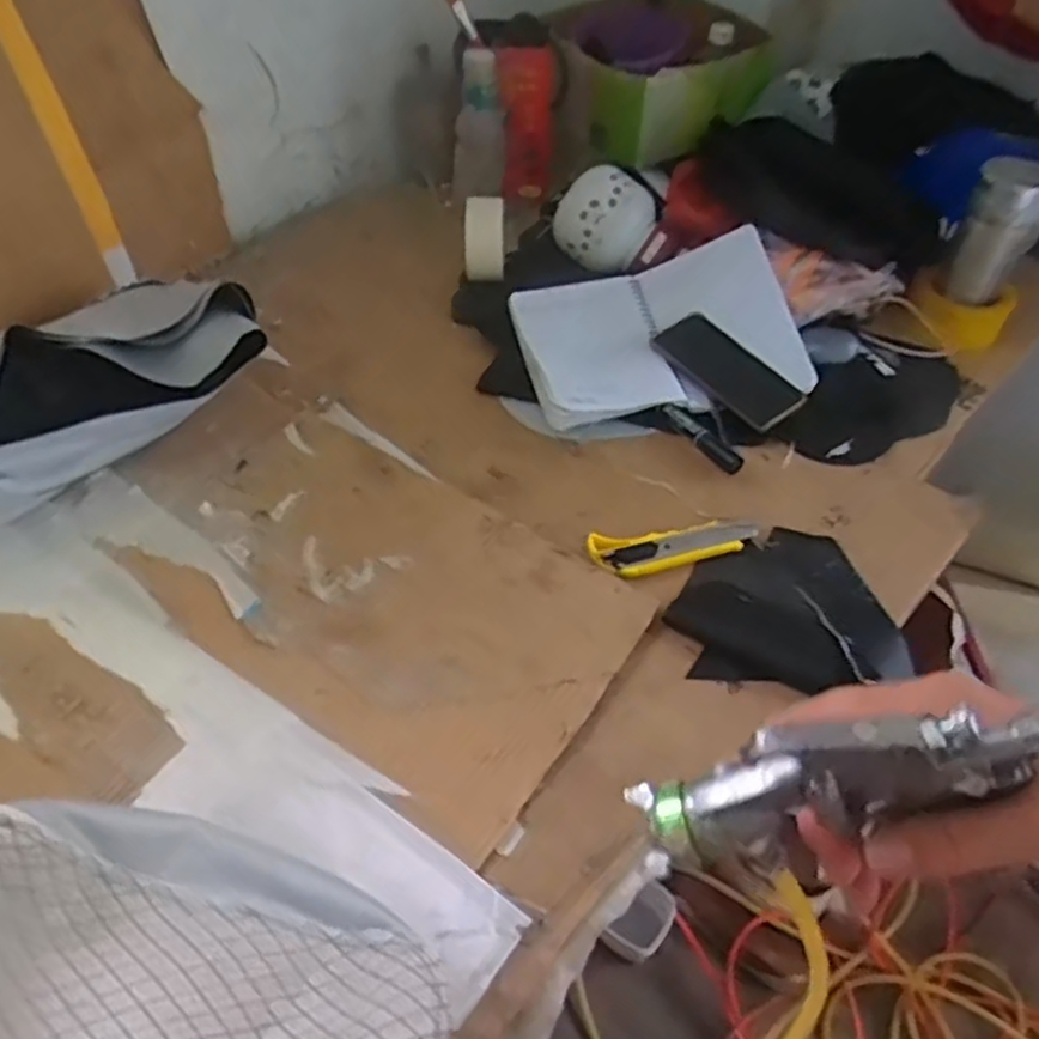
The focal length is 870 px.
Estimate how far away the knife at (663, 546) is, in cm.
76.0
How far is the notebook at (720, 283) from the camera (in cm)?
89.9
